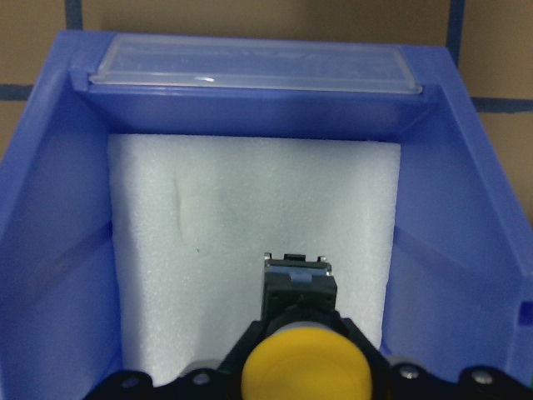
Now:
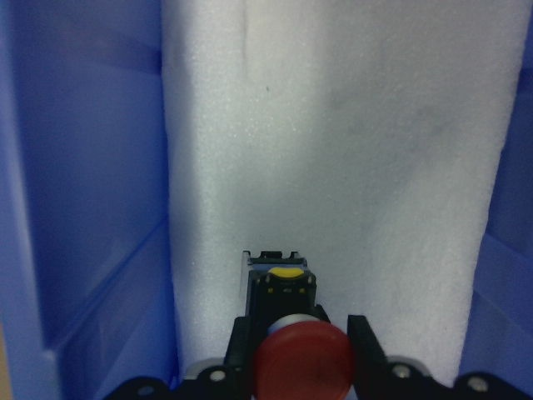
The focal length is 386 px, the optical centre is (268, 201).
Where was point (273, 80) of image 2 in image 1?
[202, 243]
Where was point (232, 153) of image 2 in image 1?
[172, 299]
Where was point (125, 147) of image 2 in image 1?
[80, 322]
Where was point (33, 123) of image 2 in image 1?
[10, 369]
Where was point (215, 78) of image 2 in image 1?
[155, 243]
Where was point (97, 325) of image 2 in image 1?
out of view
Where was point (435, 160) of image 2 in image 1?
hidden
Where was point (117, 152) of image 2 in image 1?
[74, 331]
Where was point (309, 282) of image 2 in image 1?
moved
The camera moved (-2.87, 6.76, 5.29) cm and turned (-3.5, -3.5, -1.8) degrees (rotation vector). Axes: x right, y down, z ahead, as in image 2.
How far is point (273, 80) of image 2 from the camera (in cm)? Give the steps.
Match in image 1: (202, 243)
Lens distortion: small
With the camera's turn undone = (202, 243) rotated by (3.5, 3.5, 1.8) degrees = (225, 217)
Parallax in y = 217 - 80 = 137 px
Pixels from centre = 217 - 201 = 16 px
Depth = (focal length * move down - pixels from centre * move ahead) / parallax = (386 * 6.76 - 16 * 5.29) / 137 = (2609.36 - 84.64) / 137 = 2524.72 / 137 = 18.4 cm
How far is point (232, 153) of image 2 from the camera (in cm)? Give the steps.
Match in image 1: (172, 299)
Lens distortion: small
With the camera's turn undone = (172, 299) rotated by (3.5, 3.5, 1.8) degrees = (195, 271)
Parallax in y = 271 - 153 = 118 px
Pixels from centre = 271 - 201 = 70 px
Depth = (focal length * move down - pixels from centre * move ahead) / parallax = (386 * 6.76 - 70 * 5.29) / 118 = (2609.36 - 370.3) / 118 = 2239.06 / 118 = 19.0 cm
